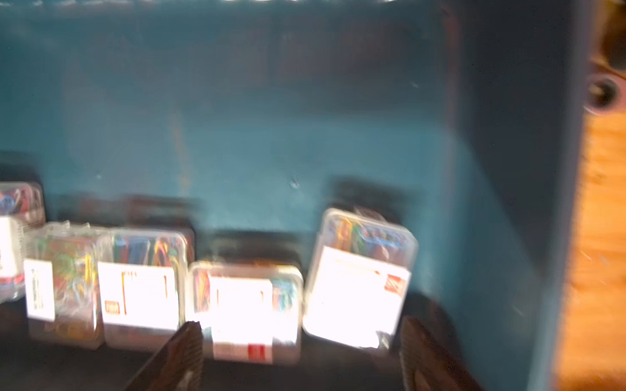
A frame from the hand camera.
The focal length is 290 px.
d(point (252, 210), the end box located at (359, 277)) ... 7.7cm
measured depth of the end box located at (359, 277) ... 17.0cm
lens-to-point (142, 150) distance ... 18.4cm
d(point (241, 130), point (192, 15)) ... 7.1cm
estimated 3D distance, point (68, 228) to point (486, 211) ... 24.7cm
point (142, 150) → point (13, 47) length ... 10.7cm
point (68, 228) camera distance ... 17.9cm
